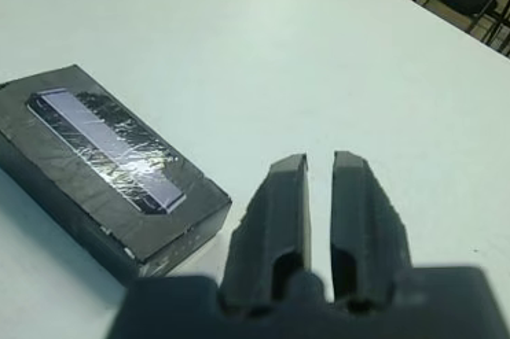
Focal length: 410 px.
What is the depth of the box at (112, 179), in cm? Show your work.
True span ≈ 12.1 cm
Edges: (9, 82), (190, 253)
Span in pixels = √((190 - 9)² + (253 - 82)²) = 249 px
Depth = focal length · true span / span in pixels = 410 · 12.1 / 249 = 19.9 cm
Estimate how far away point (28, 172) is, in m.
0.179
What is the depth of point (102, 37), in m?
0.294
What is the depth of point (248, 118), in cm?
28.6
